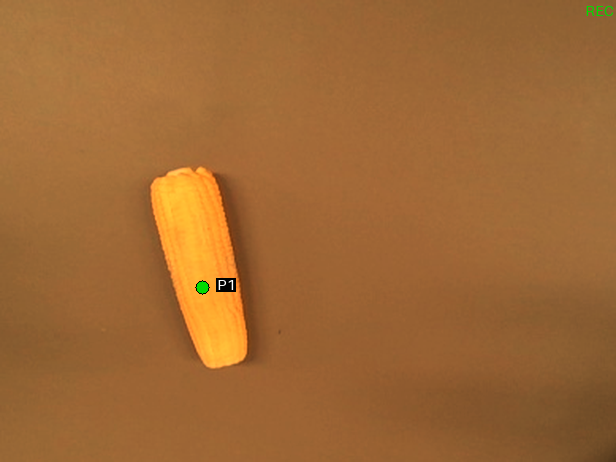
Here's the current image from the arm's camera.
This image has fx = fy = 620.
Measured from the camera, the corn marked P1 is 45.6 cm away.
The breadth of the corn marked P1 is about 5.0 cm.
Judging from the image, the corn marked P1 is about 15.3 cm long.
